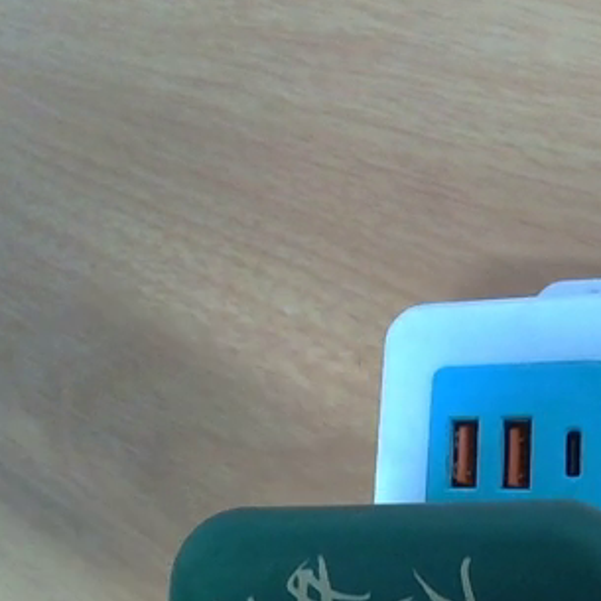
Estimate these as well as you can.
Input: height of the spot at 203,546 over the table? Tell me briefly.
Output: Its height is 9.1cm.
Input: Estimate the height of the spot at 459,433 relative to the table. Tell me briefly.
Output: It's 3.1cm up.
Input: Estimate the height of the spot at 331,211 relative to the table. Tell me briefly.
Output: Its height is 0.0cm.
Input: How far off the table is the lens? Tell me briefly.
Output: The camera is at 16.8cm.
